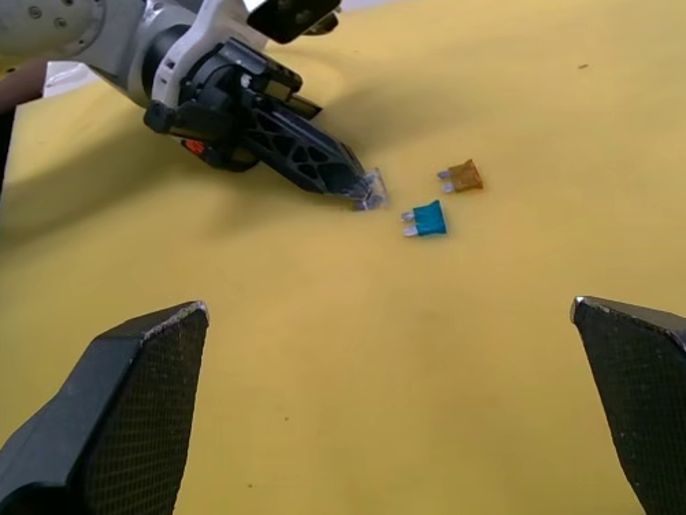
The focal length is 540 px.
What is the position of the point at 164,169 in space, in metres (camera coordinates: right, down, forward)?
(-0.110, -0.054, 0.331)

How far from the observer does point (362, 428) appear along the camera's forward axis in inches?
7.60

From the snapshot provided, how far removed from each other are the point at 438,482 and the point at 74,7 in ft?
0.943

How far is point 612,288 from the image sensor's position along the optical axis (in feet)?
0.693

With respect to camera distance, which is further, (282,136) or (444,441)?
(282,136)

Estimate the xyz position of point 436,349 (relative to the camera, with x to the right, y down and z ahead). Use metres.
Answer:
(0.036, 0.036, 0.209)

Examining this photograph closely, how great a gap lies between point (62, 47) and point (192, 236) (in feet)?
0.412

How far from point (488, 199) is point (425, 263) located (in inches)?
1.97

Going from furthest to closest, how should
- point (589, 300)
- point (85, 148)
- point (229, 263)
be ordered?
1. point (85, 148)
2. point (229, 263)
3. point (589, 300)

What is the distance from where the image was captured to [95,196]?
1.075 feet

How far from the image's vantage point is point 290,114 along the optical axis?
11.23 inches

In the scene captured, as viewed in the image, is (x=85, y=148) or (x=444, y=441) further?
(x=85, y=148)

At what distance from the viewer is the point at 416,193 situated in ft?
0.899

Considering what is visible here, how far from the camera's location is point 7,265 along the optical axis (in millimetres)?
300

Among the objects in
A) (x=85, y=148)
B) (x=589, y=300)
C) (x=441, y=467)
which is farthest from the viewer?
(x=85, y=148)

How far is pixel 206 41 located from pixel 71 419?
0.862 feet

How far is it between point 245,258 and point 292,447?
0.105 m

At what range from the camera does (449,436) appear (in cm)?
18.4

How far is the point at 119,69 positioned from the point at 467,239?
0.729ft

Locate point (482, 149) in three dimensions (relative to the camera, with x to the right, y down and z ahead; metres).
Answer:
(0.075, -0.057, 0.288)

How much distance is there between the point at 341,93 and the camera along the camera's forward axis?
1.154 ft

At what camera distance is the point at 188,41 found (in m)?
0.283

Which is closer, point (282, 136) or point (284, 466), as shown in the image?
point (284, 466)
